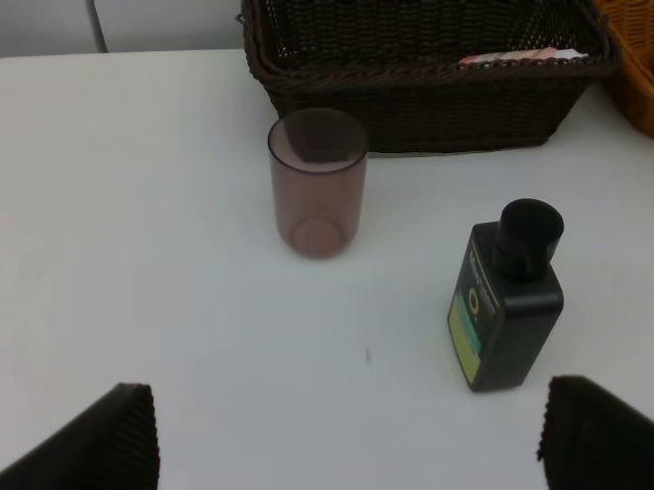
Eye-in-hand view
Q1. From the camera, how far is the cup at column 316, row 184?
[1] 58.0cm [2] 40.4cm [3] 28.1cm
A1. 2

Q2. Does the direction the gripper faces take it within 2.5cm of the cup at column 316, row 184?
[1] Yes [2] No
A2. 2

